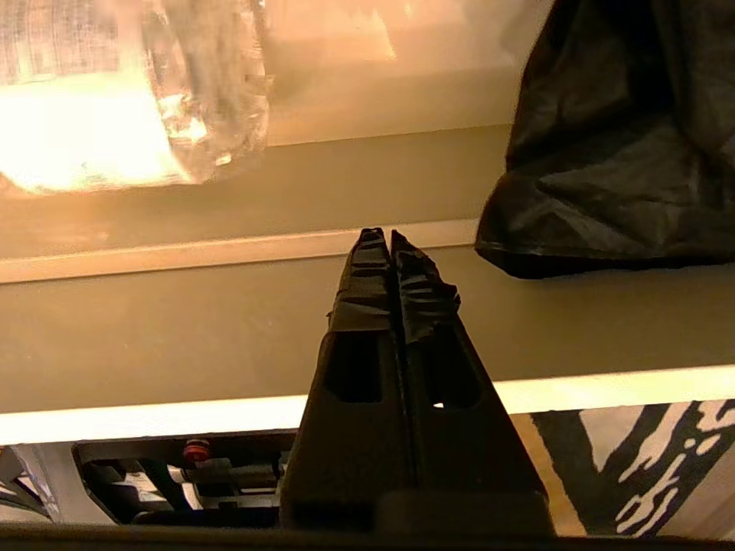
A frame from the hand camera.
Query: Say the depth of pixel x=718, y=50. Measure in centimetres.
Result: 12.5 cm.
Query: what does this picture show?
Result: a dark gripper in front of a pale surface with a clear plastic-wrapped item on one side and a black bag-like item on the other.
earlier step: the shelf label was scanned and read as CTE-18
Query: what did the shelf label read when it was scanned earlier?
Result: CTE-18
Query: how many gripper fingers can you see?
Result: two fingers
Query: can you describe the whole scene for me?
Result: a dark two-fingered gripper points in from the bottom, over a pale shelf-like surface. there's a shiny clear plastic-wrapped item under bright light at the upper left and a black bag-like item at the upper right. below the surface's edge there's some dark equipment with a red part on the left, and a black and white pattern on the right.
Query: How far from the camera would you say pixel x=159, y=350 is? Measure in centimetres.
Result: 16.0 cm.
Query: Let me know whether the black pouch at x=652, y=153 is farther from the camera than 22 cm. (Y/N)
Result: N.
